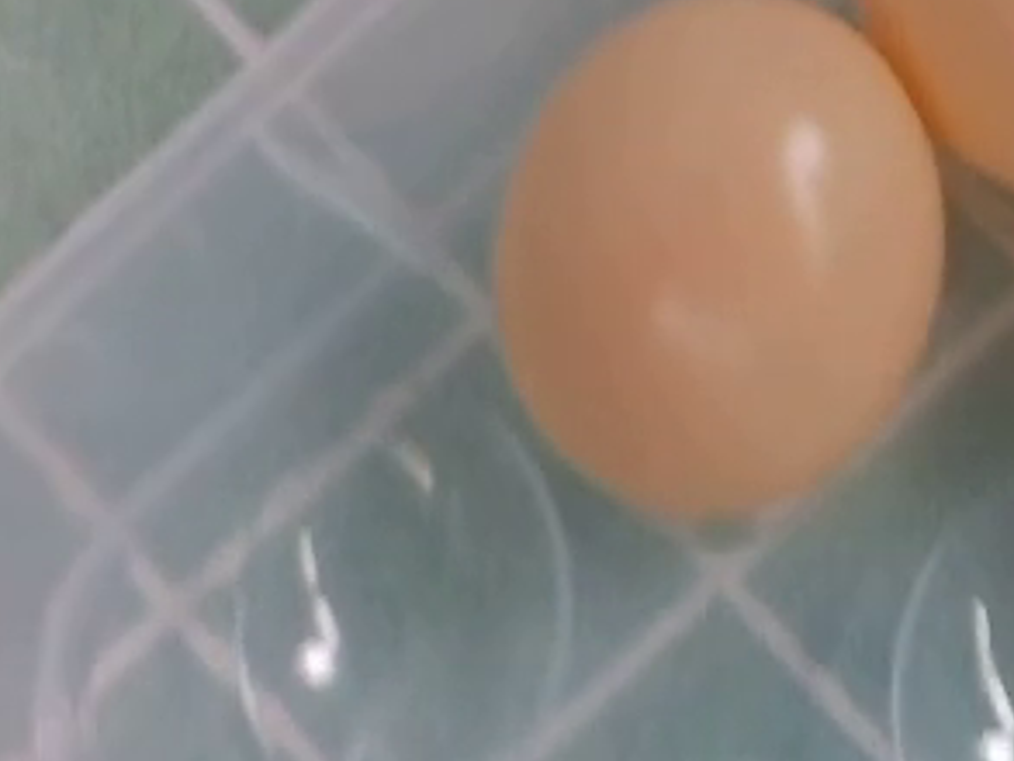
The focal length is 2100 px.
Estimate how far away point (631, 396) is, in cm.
18.6
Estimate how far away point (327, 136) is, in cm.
23.3
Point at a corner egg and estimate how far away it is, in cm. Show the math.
Location: (721, 254)
Opposite edges: (606, 483), (839, 19)
Size in the image = sqrt((839 - 606)**2 + (483 - 19)**2) = 519 px
Actual size ~ 4.7 cm
Distance from the camera = focal length * actual size / size in the image = 2100 * 4.7 / 519 = 19.0 cm
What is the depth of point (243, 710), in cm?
23.7
